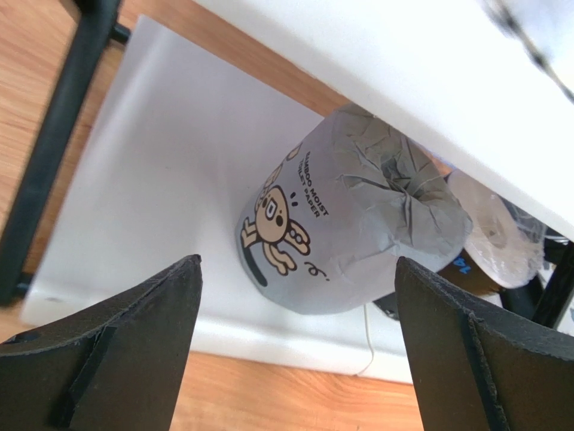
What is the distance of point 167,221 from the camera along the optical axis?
9.94 inches

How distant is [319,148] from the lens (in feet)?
0.72

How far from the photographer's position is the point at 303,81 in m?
0.45

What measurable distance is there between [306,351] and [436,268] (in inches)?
4.18

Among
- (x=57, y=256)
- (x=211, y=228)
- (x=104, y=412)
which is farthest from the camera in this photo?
(x=211, y=228)

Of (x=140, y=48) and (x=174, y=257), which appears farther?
(x=140, y=48)

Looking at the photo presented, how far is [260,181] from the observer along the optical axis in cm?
32.1

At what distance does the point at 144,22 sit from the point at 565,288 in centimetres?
47.5

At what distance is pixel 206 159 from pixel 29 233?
138 millimetres

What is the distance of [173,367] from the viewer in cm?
11.6

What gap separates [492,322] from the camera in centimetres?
8.5

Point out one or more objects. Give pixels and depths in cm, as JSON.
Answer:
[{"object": "grey roll", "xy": [361, 215], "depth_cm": 19.9}]

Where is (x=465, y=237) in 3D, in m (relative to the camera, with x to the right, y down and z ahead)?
(0.110, 0.014, 0.235)

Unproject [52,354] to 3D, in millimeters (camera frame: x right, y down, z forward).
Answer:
(-36, 21, 60)

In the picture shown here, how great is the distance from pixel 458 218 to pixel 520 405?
0.602 ft

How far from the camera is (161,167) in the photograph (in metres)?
0.27

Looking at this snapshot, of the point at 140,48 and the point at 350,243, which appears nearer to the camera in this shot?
the point at 350,243

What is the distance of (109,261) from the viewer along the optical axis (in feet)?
0.72
